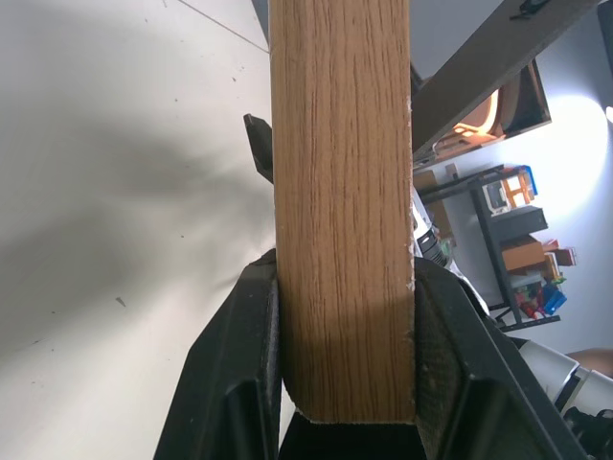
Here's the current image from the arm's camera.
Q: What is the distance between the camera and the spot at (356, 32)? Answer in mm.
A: approx. 80 mm
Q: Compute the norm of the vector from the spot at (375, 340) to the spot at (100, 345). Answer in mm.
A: approx. 143 mm
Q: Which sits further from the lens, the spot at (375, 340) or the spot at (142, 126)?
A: the spot at (142, 126)
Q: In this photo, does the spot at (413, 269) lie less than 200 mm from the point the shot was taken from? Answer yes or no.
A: yes
